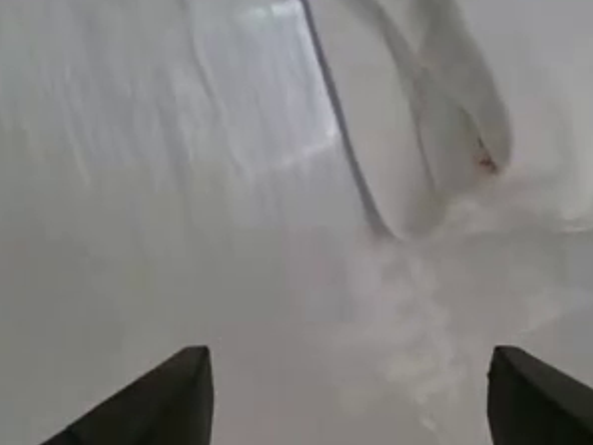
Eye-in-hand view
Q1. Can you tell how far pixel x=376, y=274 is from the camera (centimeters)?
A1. 20.1

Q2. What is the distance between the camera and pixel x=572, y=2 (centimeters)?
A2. 21.5

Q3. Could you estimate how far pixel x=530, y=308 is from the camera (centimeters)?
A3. 21.2

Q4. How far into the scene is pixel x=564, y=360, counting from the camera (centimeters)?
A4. 21.5

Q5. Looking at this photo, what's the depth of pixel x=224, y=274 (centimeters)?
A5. 19.0

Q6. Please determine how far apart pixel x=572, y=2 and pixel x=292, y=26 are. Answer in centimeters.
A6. 9.4

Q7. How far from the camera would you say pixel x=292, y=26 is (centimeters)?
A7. 19.5

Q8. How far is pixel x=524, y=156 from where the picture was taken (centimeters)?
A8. 21.1

